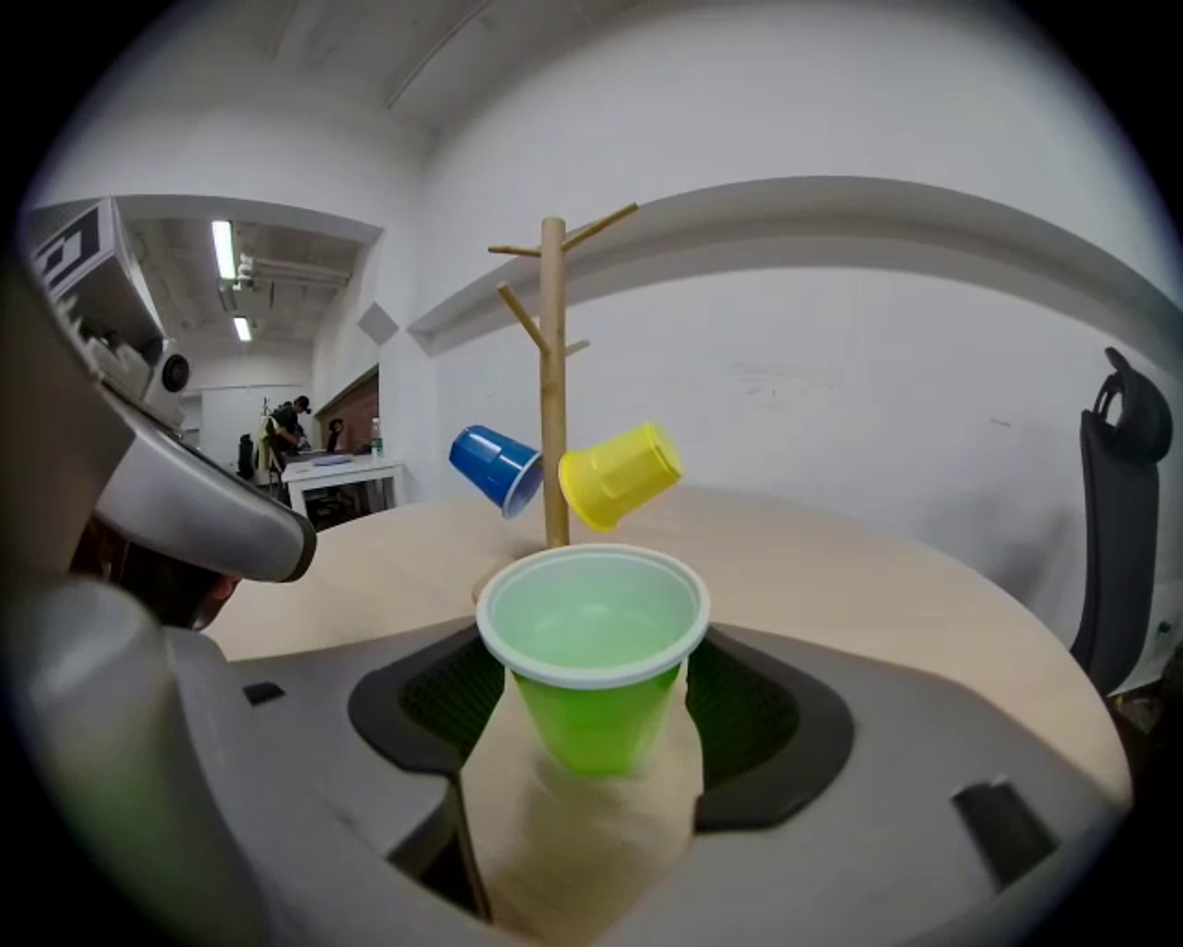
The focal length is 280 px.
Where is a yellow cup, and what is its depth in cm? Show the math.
Position in the image: (618, 474)
Edges: (599, 445), (642, 503)
Span in the image = √((642 − 599)² + (503 − 445)²) = 72 px
Physical span ≈ 5.3 cm
Distance from the camera = focal length × physical span ÷ span in the image = 280 × 5.3 ÷ 72 = 20.6 cm
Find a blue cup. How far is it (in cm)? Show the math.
Position in the image: (503, 468)
Edges: (476, 486), (519, 445)
Span in the image = √((519 − 476)² + (486 − 445)²) = 59 px
Physical span ≈ 5.1 cm
Distance from the camera = focal length × physical span ÷ span in the image = 280 × 5.1 ÷ 59 = 24.2 cm
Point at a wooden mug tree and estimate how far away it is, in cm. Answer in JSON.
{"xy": [548, 333], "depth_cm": 20.6}
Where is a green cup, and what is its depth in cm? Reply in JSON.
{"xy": [594, 629], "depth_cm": 11.1}
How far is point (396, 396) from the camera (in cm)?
129.4
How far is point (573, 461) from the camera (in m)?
0.214
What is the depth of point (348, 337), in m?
2.157
